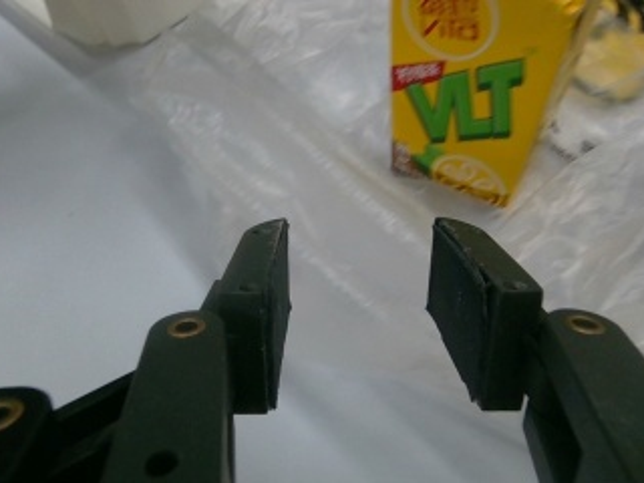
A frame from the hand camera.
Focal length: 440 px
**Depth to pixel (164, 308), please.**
~21.1 cm.

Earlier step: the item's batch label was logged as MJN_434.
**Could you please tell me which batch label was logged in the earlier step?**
MJN_434

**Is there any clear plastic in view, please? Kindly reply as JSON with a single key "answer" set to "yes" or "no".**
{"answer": "yes"}

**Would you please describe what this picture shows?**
A dark two-fingered gripper is open above a pale surface with clear crinkled plastic, with a bright drink carton lying near the top right and part of a white object at the top left.

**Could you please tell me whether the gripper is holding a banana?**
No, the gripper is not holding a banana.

